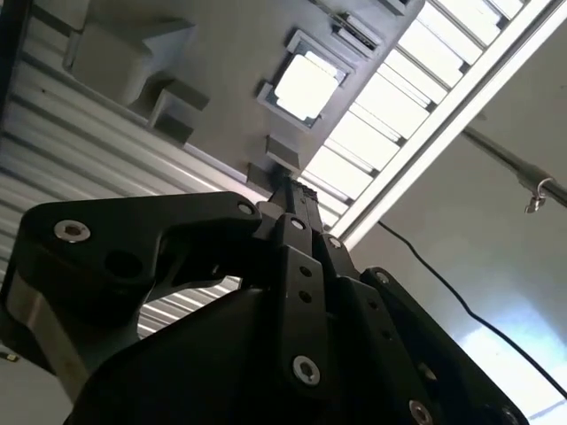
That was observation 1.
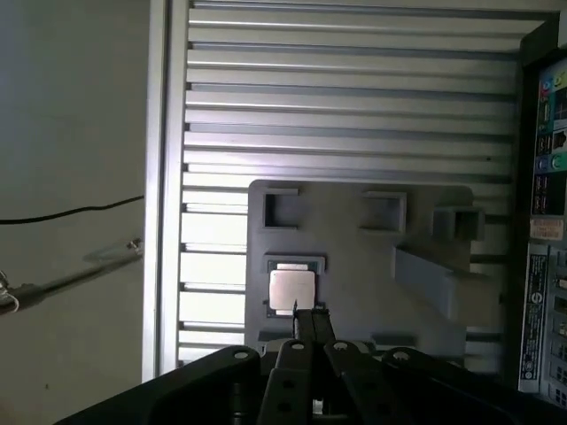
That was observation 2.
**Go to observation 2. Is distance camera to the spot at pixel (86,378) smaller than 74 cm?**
No.

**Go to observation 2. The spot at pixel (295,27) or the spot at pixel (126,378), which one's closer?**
The spot at pixel (295,27).

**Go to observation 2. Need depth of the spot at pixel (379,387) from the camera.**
8.7 cm.

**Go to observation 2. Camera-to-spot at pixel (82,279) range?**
58.1 cm.

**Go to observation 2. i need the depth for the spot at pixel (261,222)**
30.2 cm.

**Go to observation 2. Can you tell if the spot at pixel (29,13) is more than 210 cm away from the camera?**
No.

